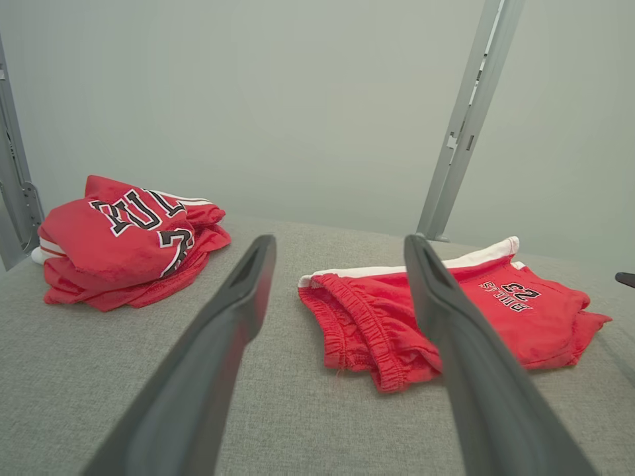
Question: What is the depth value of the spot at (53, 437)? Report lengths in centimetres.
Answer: approximately 20.4 centimetres

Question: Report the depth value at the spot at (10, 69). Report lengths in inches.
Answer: approximately 26.0 inches

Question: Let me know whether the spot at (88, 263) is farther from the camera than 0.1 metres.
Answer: yes

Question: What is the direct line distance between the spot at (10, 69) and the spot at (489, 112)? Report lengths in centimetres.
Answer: approximately 104.8 centimetres

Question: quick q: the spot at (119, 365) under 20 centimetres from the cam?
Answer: no

